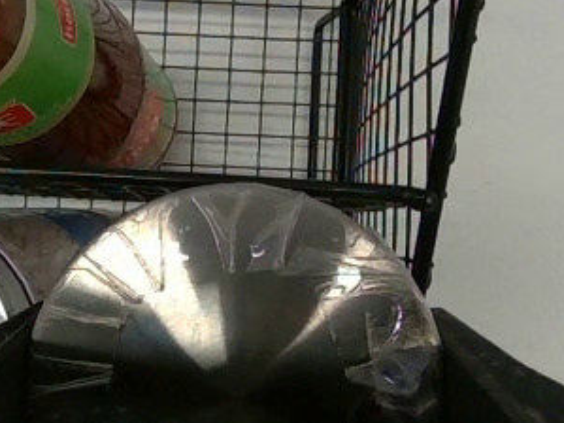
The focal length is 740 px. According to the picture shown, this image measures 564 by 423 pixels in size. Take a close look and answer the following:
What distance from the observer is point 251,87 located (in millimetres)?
323

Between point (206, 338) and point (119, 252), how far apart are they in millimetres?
19

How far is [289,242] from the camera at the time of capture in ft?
0.367

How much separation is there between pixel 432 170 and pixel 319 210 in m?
0.032

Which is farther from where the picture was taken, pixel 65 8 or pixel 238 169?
pixel 238 169

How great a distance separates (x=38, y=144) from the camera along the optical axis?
0.164 m

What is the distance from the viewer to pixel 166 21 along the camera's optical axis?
322 millimetres

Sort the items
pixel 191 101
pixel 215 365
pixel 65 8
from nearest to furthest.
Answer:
pixel 215 365 → pixel 65 8 → pixel 191 101

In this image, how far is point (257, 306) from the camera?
0.108 meters

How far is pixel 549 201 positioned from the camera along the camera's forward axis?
1.079 ft

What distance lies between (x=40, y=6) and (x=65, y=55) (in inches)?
0.54

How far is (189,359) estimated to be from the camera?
10.7cm

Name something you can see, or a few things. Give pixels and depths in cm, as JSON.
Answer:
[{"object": "silver-lidded jar", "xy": [231, 395], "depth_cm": 10.6}]

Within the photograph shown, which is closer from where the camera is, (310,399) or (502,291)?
(310,399)

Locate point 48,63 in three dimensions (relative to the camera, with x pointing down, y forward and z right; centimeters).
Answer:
(-2.8, 14.2, -4.5)

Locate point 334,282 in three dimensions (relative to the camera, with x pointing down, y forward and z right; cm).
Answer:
(1.1, 11.1, 0.8)

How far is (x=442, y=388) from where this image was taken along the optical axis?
0.387 feet
